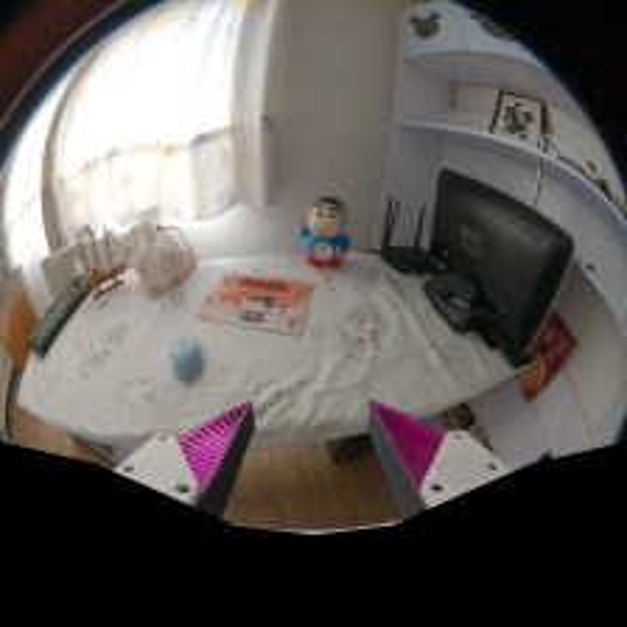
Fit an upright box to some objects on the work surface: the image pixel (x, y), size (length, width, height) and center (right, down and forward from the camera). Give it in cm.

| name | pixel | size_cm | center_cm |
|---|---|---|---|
| blue cylindrical candle | [186, 356] | [7.8, 5.8, 3.9] | [-24.1, 8.6, 41.9] |

